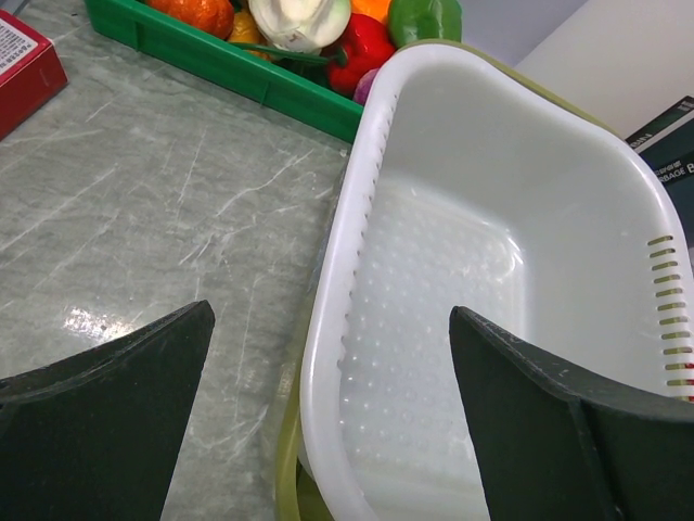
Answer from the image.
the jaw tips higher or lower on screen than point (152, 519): higher
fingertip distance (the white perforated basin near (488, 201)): 338 mm
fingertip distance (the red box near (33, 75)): 350 mm
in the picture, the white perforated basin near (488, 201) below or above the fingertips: above
